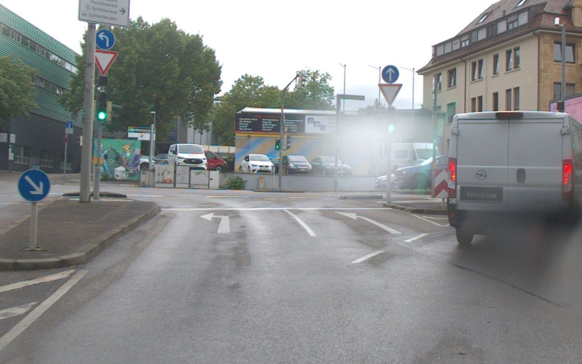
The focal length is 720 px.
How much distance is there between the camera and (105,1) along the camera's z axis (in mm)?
18457

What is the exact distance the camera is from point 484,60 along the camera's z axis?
204ft

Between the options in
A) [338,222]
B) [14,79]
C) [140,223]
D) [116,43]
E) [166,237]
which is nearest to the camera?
[166,237]

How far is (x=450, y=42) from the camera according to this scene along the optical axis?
68592 millimetres

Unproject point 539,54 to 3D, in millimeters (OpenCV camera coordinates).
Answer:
(19214, -9383, 54455)

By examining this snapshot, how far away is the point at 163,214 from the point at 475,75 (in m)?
53.0

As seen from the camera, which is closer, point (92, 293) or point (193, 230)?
point (92, 293)

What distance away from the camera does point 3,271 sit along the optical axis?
8.51m

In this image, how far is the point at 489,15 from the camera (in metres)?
67.9

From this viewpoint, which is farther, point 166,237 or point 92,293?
point 166,237

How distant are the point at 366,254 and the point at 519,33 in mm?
50707

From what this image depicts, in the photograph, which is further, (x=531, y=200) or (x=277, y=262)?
(x=531, y=200)

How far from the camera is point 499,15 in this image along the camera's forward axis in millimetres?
64730

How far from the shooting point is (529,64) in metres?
55.7

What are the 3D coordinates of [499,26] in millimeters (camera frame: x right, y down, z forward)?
(17891, -12635, 60391)

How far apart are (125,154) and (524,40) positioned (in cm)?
3218

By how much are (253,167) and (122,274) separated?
39.2 meters

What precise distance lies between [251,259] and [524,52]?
51.7 meters

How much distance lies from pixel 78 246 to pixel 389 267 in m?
4.21

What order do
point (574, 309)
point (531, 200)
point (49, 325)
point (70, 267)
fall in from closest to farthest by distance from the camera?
point (49, 325) < point (574, 309) < point (70, 267) < point (531, 200)

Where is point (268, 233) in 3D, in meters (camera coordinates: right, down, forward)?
(-0.41, 0.90, 13.25)

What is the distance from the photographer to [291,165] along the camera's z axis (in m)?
47.7

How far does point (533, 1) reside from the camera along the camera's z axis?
59.9 m
